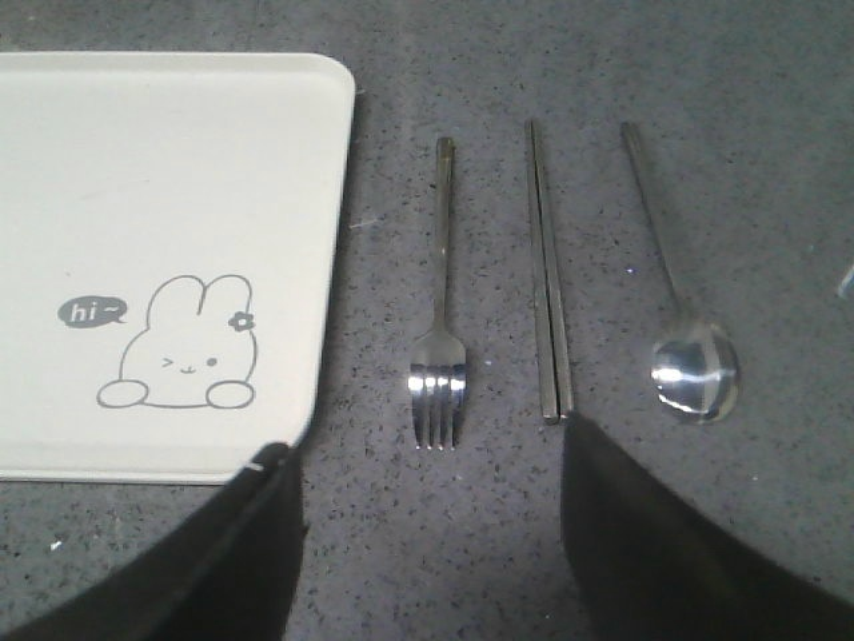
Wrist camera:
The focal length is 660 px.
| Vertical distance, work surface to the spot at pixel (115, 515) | 0.0 inches |
